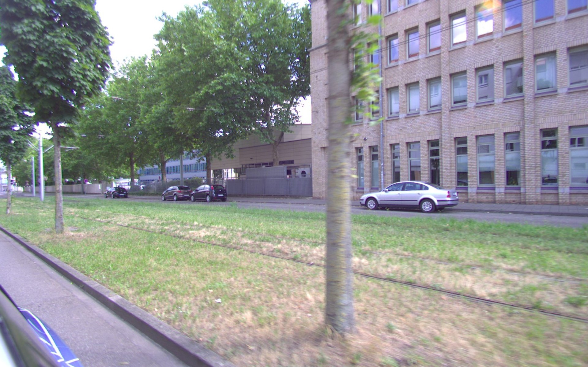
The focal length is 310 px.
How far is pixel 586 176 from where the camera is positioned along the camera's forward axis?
1411 cm

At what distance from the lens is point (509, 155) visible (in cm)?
1573

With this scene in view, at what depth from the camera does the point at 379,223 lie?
9.96 metres

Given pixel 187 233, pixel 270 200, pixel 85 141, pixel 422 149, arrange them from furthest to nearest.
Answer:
pixel 85 141 → pixel 270 200 → pixel 422 149 → pixel 187 233

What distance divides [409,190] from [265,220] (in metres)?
7.17

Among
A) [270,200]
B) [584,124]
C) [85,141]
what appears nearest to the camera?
[584,124]

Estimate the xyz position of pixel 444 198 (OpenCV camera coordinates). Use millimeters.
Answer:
(6706, 698, 13241)

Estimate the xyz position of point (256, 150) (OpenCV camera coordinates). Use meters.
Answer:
(-3.50, -3.30, 32.43)

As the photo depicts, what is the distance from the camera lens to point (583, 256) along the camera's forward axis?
5278 millimetres

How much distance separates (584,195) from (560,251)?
11.8 meters

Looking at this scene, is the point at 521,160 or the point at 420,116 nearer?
the point at 521,160

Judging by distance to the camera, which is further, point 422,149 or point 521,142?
point 422,149

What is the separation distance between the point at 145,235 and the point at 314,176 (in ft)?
51.7

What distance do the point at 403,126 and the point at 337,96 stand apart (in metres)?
18.1

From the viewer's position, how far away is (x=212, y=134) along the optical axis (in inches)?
1042

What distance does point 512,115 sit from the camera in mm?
15291

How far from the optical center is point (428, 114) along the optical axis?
1787cm

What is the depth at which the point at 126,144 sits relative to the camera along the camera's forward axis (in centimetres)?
4084

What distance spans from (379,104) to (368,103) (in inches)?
3.2

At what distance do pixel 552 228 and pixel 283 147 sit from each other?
23705mm

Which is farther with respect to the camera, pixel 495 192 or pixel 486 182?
pixel 486 182

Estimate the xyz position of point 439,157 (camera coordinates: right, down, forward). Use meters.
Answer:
(8.78, -1.40, 17.96)

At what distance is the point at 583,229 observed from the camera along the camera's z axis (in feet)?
25.2
